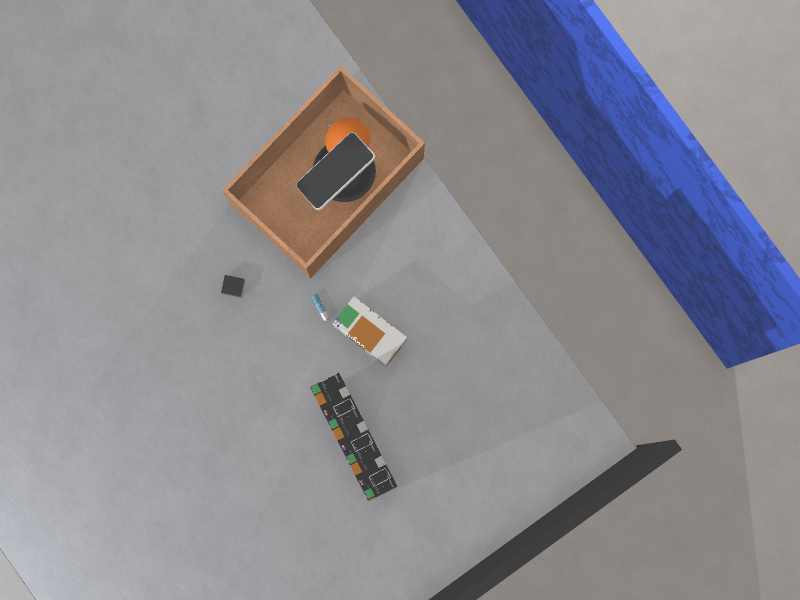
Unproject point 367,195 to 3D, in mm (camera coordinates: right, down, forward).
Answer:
(-59, -189, 3618)

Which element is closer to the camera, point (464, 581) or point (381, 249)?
point (464, 581)

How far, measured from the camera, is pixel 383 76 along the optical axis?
4443mm

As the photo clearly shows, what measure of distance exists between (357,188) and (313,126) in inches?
5.54

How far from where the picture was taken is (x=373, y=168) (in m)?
3.590

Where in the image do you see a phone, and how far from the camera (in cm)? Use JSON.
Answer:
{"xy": [335, 171], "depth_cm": 349.5}

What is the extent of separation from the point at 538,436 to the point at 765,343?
1.814ft

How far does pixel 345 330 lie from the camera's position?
352.1 centimetres

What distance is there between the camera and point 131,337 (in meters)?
3.597

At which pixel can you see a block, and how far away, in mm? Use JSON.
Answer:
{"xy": [233, 286], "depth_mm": 3576}

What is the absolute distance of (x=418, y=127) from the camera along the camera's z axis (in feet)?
14.544

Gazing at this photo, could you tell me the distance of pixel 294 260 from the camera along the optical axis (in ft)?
11.529

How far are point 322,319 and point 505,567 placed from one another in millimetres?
671

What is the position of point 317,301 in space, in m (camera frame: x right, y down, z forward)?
(-0.148, 0.003, 3.589)

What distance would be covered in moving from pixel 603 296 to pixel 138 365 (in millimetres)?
1230

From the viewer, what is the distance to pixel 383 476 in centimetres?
325.8

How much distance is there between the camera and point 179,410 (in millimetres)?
3585

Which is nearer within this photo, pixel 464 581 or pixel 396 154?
pixel 464 581

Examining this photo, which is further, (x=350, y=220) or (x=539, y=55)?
(x=539, y=55)
